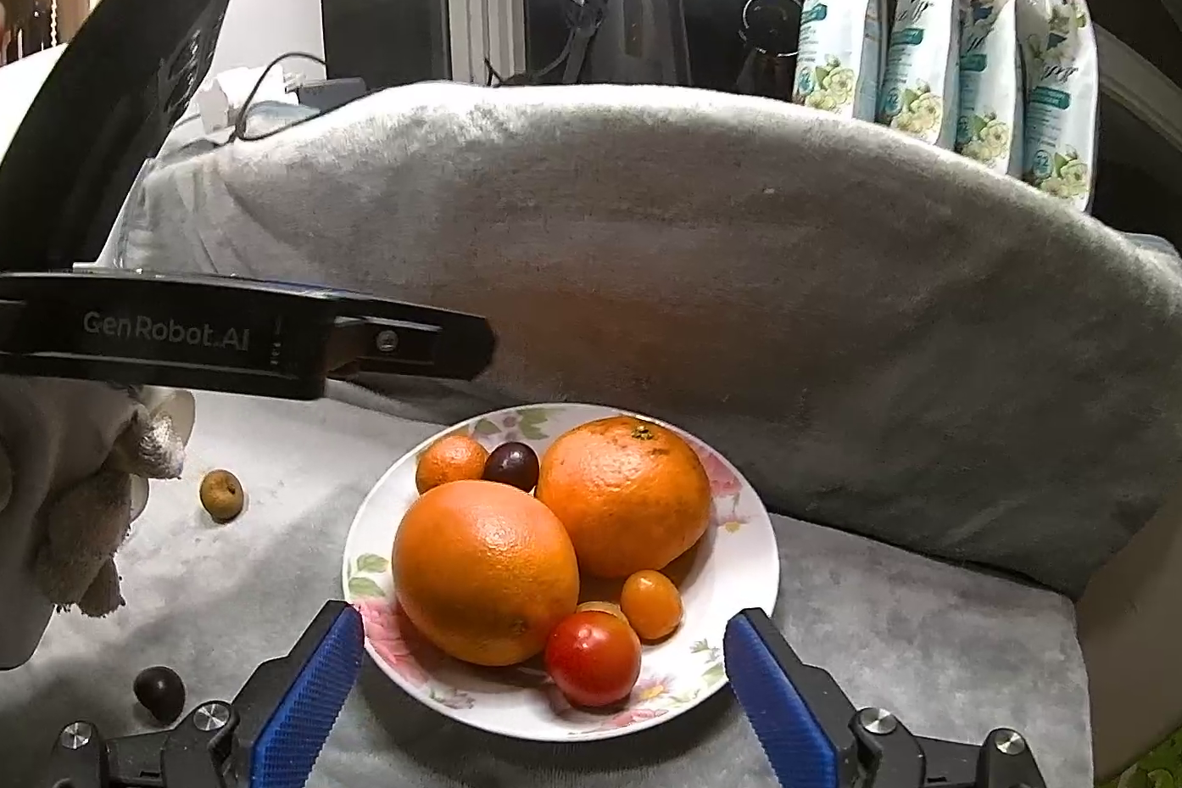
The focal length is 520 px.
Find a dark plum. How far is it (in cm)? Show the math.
Location: (511, 464)
Edge pixels: (488, 457), (539, 472)
Apparent size = √((539 − 488)² + (472 − 457)²) = 53 px
Physical size ≈ 2.2 cm
Depth = focal length × physical size / apparent size = 520 × 2.2 / 53 = 21.6 cm
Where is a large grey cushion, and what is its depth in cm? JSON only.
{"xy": [706, 276], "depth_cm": 19.9}
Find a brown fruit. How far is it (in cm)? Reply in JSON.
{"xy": [220, 494], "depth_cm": 25.2}
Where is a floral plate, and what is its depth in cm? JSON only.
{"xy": [749, 530], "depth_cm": 20.9}
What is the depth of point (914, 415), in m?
0.188
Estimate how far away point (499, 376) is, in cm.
27.8
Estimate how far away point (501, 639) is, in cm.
15.8
